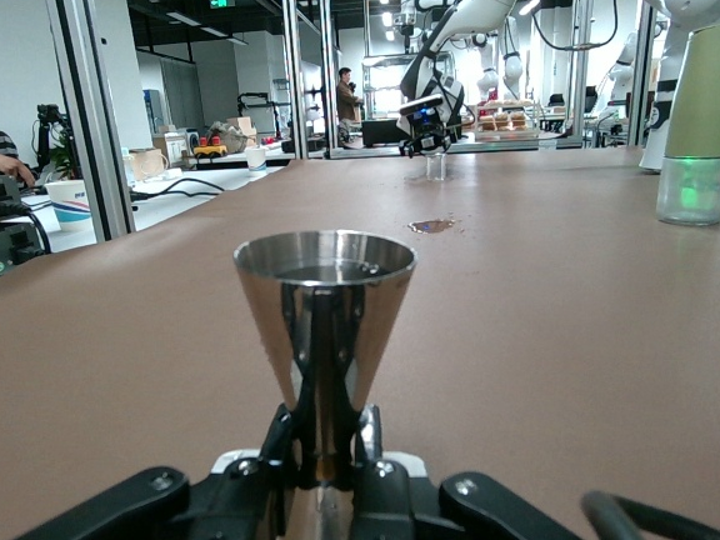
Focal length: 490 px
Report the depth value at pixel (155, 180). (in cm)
157 centimetres.

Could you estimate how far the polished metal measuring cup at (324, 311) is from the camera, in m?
0.11 metres.

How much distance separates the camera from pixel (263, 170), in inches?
60 inches.

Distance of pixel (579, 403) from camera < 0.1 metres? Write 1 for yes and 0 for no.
0

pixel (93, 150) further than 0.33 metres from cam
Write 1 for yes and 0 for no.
1

